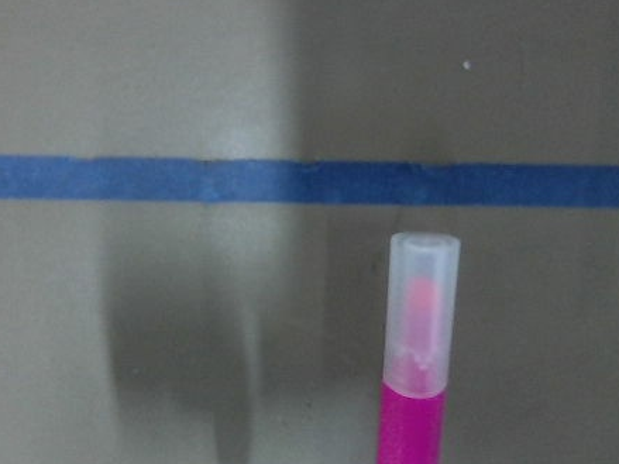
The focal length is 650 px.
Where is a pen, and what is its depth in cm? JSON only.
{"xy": [423, 257], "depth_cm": 15.1}
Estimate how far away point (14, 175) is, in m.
0.149
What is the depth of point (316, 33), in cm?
14.3
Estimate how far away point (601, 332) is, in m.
0.164
